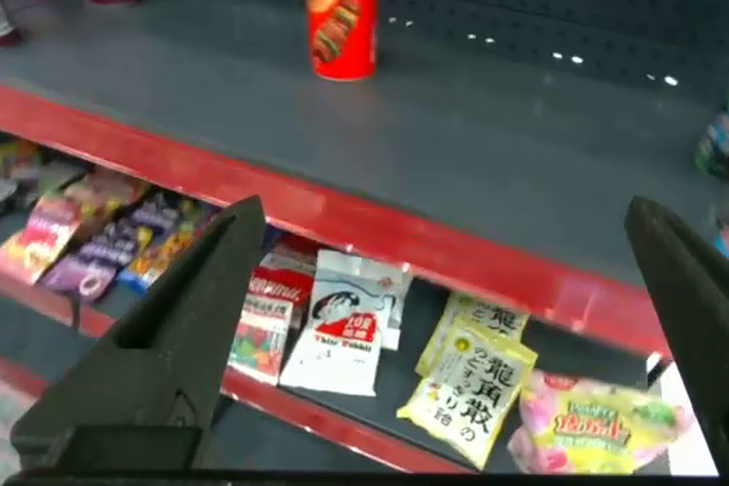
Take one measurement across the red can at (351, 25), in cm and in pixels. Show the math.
Physical size ≈ 6.2 cm
Edge pixels: (308, 25), (375, 25)
Apparent size = 375 − 308 = 67 px
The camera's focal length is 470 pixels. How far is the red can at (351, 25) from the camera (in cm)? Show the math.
Distance = focal length × physical size / apparent size = 470 × 6.2 / 67 = 43.5 cm
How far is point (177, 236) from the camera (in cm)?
81.8
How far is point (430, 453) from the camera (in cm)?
63.0
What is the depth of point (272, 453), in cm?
99.2
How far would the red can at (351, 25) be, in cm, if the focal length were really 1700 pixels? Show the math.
Distance = focal length × physical size / apparent size = 1700 × 6.2 / 67 = 157.3 cm
